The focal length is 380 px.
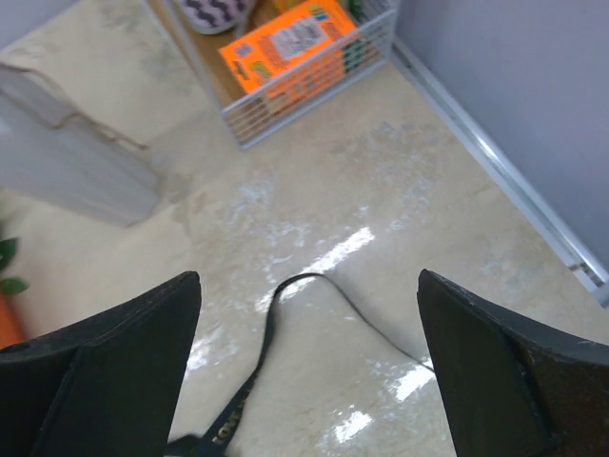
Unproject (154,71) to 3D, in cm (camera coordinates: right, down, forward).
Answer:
(-19.3, -19.9, 45.5)

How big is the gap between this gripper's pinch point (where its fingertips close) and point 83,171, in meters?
0.25

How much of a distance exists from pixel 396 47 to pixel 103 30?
37.3 cm

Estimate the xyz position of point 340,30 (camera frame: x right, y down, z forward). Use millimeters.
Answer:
(28, -207, 377)

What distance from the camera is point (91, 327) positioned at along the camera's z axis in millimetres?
89

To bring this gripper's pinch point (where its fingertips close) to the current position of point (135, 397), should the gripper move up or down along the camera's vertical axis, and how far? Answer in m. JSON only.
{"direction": "down", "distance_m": 0.023}

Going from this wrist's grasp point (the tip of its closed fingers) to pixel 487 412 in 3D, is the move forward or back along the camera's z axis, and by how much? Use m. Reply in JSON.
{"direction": "back", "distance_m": 0.059}

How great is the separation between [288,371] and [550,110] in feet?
1.15

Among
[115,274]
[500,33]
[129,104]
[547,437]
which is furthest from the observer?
[129,104]

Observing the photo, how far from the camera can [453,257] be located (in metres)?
0.38

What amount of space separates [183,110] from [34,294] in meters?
0.27

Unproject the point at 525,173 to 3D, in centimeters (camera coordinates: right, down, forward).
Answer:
(24.0, -6.8, 41.7)

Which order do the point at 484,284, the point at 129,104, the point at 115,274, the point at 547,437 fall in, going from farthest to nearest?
the point at 129,104
the point at 115,274
the point at 484,284
the point at 547,437

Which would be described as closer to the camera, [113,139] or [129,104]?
[113,139]

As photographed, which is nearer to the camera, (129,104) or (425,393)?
(425,393)

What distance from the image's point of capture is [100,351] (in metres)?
0.08

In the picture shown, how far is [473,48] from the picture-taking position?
0.38 metres

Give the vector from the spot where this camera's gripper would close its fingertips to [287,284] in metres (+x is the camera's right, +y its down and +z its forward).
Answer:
(-0.024, 0.034, 0.241)

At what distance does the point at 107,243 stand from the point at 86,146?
15.4 centimetres

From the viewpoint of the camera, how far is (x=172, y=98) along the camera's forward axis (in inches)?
17.54

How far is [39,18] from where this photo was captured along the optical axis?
476mm

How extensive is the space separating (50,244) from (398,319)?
39.2cm

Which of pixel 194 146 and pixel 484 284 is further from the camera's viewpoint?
pixel 194 146

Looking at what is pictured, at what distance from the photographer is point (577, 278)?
372 millimetres

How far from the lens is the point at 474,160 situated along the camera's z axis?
1.321 ft

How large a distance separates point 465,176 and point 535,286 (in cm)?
13.1

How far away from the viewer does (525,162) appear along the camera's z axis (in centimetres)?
40.7
